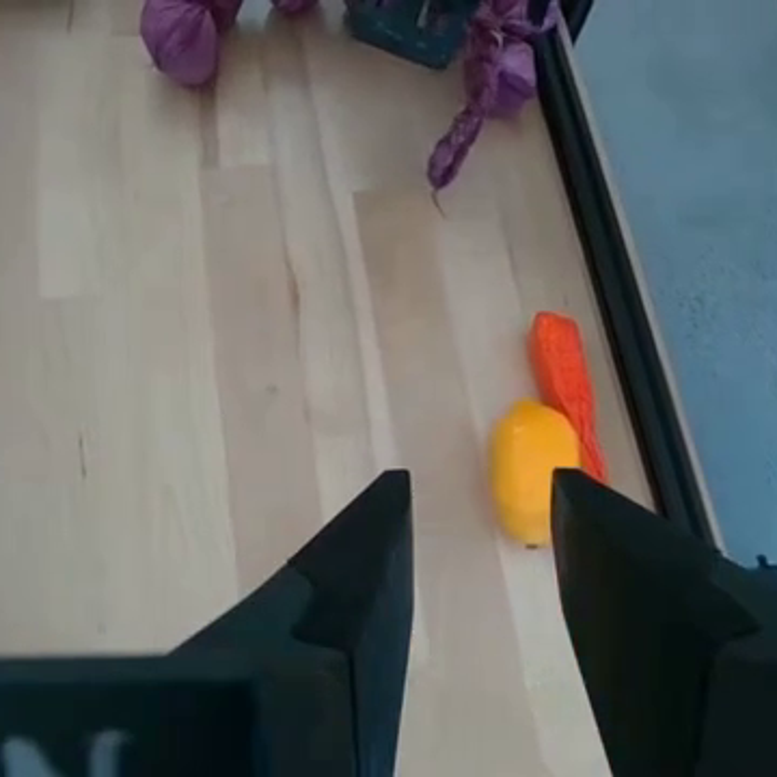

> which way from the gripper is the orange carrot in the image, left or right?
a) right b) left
a) right
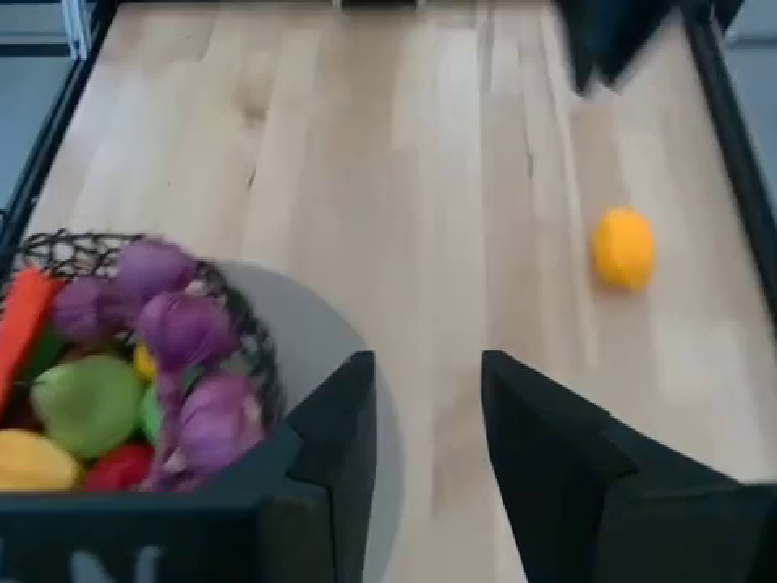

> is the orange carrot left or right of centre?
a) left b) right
a) left
